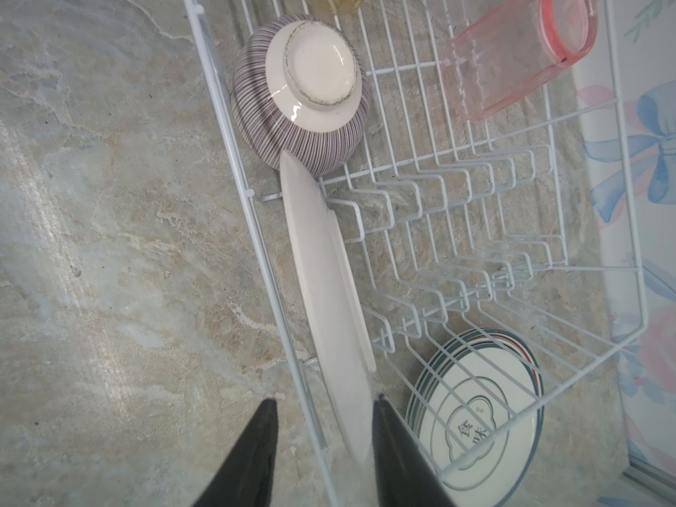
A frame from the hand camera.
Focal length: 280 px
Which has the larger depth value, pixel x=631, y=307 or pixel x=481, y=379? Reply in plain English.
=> Pixel x=631, y=307 is more distant.
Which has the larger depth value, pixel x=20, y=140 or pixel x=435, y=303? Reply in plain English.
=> Pixel x=435, y=303 is more distant.
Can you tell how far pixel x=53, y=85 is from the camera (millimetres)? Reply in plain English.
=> 195 mm, roughly.
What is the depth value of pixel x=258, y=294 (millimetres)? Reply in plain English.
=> Roughly 256 mm from the viewpoint.
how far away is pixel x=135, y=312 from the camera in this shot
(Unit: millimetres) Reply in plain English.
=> 220 mm from the camera.
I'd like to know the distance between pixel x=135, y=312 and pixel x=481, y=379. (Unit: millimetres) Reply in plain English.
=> They're about 357 mm apart.
